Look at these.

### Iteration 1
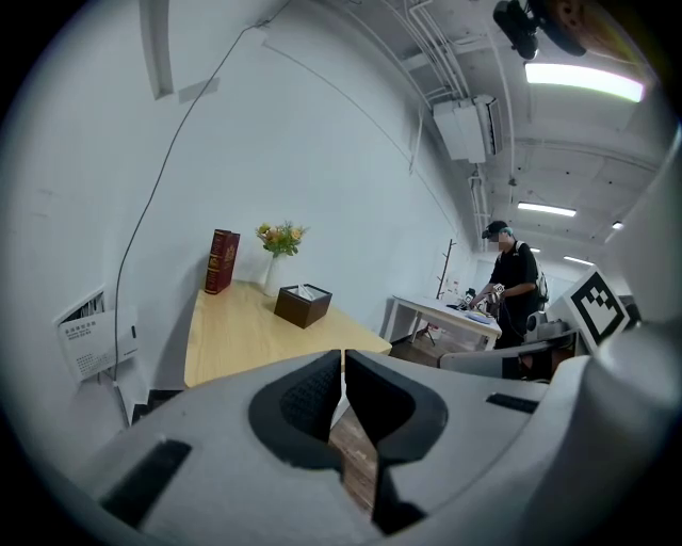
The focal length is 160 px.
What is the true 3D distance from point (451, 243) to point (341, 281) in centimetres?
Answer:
222.8

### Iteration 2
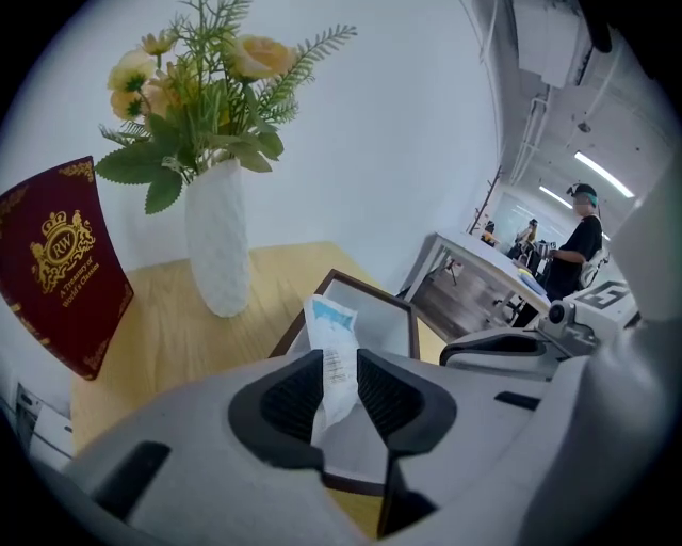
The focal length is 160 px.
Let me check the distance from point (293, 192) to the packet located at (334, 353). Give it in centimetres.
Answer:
34.5
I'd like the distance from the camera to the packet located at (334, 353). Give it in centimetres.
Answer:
13.3
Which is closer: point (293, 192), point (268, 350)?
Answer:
point (268, 350)
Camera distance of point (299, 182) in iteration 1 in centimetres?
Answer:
79.3
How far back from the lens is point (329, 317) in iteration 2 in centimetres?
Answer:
16.1
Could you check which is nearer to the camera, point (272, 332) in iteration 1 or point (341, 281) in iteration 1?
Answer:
point (272, 332) in iteration 1
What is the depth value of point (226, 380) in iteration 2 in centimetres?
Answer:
6.0
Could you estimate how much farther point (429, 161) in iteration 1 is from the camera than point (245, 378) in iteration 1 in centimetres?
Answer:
167.3
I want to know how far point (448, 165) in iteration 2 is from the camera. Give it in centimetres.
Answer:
72.3
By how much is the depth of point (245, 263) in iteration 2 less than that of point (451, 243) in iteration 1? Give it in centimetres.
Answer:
214.4
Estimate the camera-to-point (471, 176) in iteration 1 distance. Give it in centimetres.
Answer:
209.6
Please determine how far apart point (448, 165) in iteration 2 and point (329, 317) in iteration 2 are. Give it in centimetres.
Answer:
107.4
